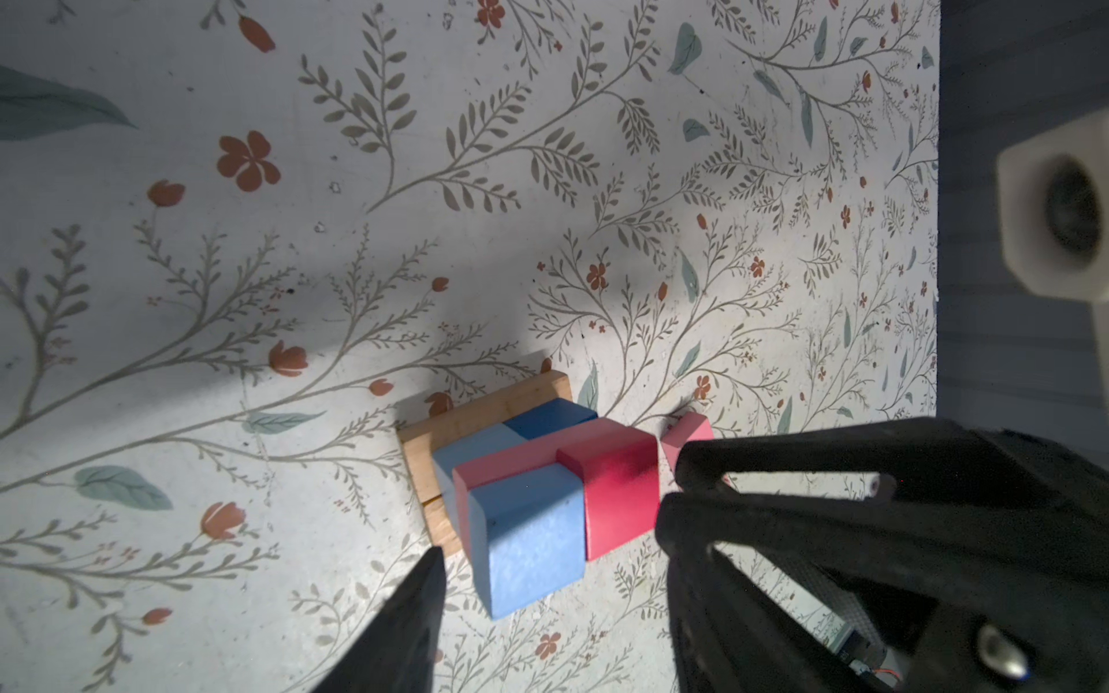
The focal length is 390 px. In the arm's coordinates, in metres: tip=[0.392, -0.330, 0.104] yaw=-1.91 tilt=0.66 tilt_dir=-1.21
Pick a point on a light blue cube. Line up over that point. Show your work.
Light blue cube: pixel (529, 509)
Spot straight below the gripper: (529, 548)
Error right in the picture ≈ 0.000 m
Error up in the picture ≈ 0.009 m
Picture right, in the arm's axes = (cos(yaw), sin(yaw)) = (cos(-1.91), sin(-1.91)) = (-0.333, -0.943)
Picture up, in the arm's axes = (-sin(yaw), cos(yaw)) = (0.943, -0.333)
Move = error right × picture right + error up × picture up = 0.000 × (-0.333, -0.943) + 0.009 × (0.943, -0.333) = (0.008, -0.003) m
Goal = tip + move = (0.392, -0.330) + (0.008, -0.003) = (0.400, -0.333) m
Length of the move = √(0.008² + (-0.003)²) = 0.009 m
Lined up before moving (within 0.02 m)? 0.009 < 0.02, so yes
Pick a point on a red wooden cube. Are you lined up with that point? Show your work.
Red wooden cube: pixel (614, 463)
Spot straight below the gripper: (529, 548)
Error right in the picture ≈ 0.028 m
Error up in the picture ≈ 0.016 m
Picture right, in the arm's axes = (cos(yaw), sin(yaw)) = (cos(-1.91), sin(-1.91)) = (-0.333, -0.943)
Picture up, in the arm's axes = (-sin(yaw), cos(yaw)) = (0.943, -0.333)
Move = error right × picture right + error up × picture up = 0.028 × (-0.333, -0.943) + 0.016 × (0.943, -0.333) = (0.006, -0.032) m
Goal = tip + move = (0.392, -0.330) + (0.006, -0.032) = (0.398, -0.362) m
Length of the move = √(0.006² + (-0.032)²) = 0.033 m
Lined up (within 0.02 m)? 0.033 ≥ 0.02, so no
